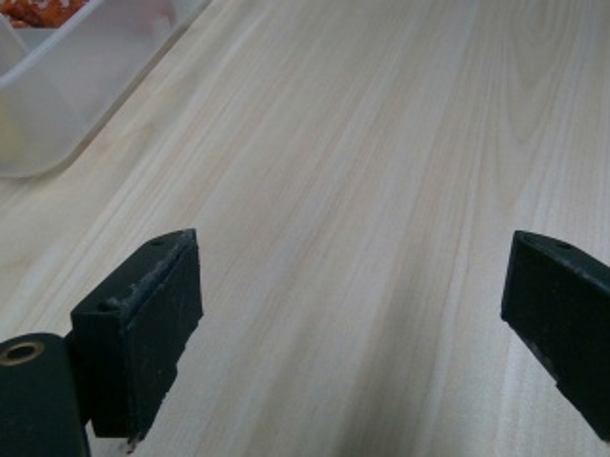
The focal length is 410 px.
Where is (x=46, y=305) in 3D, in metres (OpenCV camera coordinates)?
(-0.094, 0.028, 0.152)

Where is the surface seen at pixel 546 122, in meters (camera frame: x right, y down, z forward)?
(0.117, -0.051, 0.196)

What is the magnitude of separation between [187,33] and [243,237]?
146 millimetres

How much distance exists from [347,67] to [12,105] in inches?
6.02

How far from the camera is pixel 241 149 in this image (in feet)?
0.626

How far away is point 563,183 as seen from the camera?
0.176 meters

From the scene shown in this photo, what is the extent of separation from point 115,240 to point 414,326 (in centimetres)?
12.0

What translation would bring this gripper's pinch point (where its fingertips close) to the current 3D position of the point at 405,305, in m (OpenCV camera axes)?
(0.023, 0.021, 0.036)

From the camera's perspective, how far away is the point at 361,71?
0.219 meters

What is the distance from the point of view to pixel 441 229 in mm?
165

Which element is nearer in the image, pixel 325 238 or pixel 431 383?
pixel 431 383

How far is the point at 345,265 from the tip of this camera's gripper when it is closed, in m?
0.046

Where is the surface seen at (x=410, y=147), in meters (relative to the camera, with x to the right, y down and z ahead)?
(0.049, -0.037, 0.189)

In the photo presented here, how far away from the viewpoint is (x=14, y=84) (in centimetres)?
14.4

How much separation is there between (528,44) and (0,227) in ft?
0.913

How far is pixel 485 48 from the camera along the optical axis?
0.228 metres

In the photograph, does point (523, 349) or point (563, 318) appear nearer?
point (563, 318)

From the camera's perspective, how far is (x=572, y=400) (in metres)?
0.076

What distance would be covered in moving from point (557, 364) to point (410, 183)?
0.357 ft

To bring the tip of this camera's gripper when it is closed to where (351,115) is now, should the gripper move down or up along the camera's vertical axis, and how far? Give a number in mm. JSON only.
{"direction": "up", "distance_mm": 62}

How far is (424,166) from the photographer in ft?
0.599

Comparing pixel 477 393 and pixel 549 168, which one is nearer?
pixel 477 393

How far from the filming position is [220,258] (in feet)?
0.528

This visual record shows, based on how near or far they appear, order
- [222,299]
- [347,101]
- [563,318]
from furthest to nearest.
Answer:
1. [347,101]
2. [222,299]
3. [563,318]

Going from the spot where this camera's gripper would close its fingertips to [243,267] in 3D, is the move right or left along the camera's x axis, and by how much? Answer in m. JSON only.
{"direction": "left", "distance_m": 0.037}

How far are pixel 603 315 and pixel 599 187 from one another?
0.135 meters

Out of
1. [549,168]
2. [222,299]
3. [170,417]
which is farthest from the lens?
[549,168]
